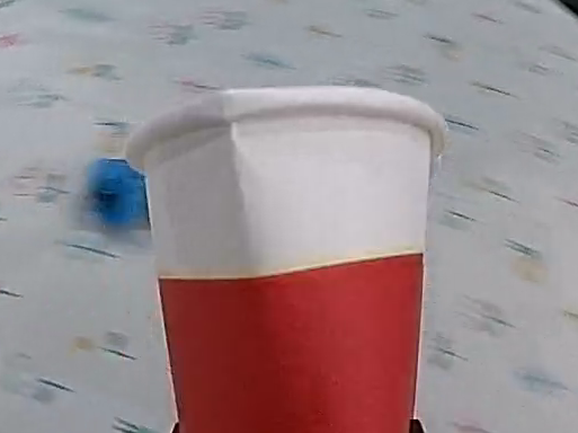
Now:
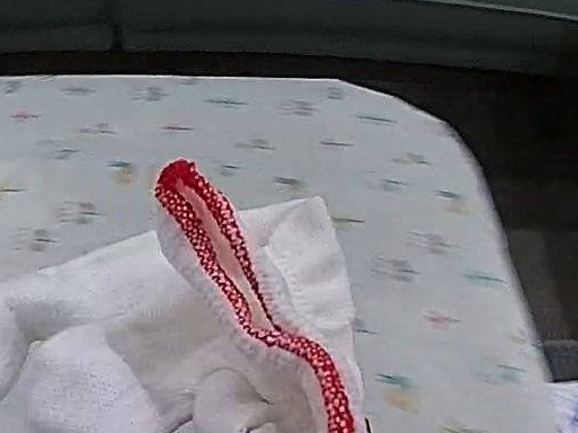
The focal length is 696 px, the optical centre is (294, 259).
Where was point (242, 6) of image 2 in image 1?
out of view
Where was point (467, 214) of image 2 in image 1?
out of view
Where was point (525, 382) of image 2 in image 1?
out of view
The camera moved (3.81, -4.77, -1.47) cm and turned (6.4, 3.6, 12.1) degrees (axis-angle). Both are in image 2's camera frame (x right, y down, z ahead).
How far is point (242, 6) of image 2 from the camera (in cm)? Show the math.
Match in image 1: out of view, so can't triangulate
Depth ≈ 79.4 cm
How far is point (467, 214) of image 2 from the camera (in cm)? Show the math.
Match in image 1: out of view, so can't triangulate
Depth ≈ 40.3 cm
